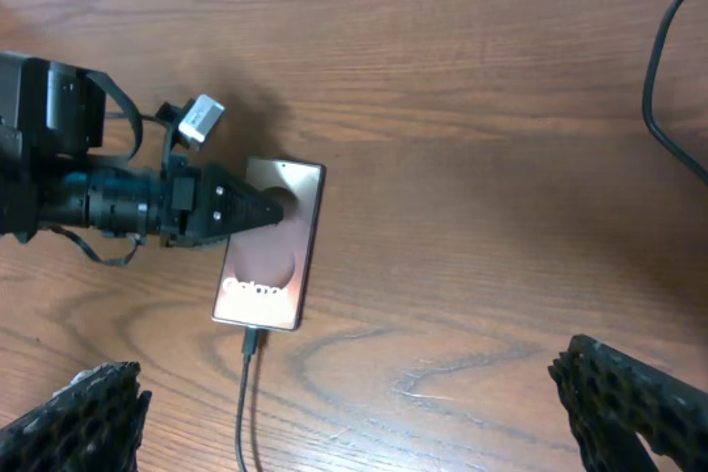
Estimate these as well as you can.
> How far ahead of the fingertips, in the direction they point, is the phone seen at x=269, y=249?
11.7 inches
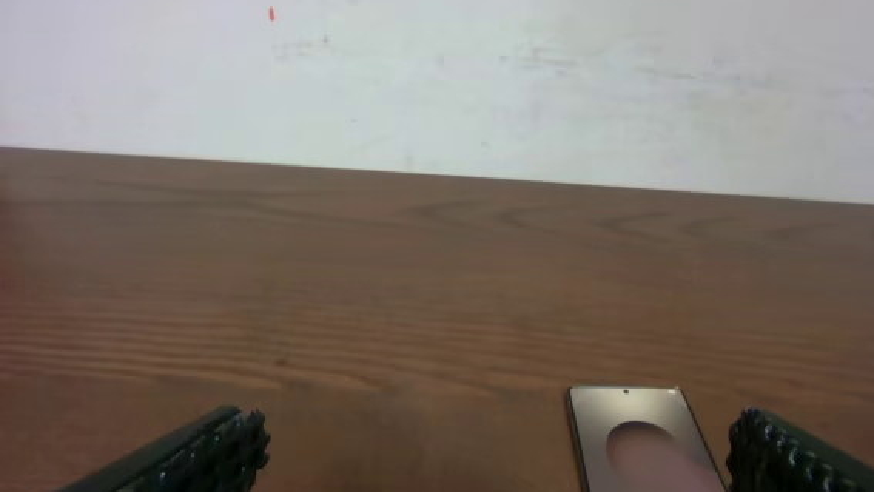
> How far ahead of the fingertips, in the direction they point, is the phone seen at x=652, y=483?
4.9 inches
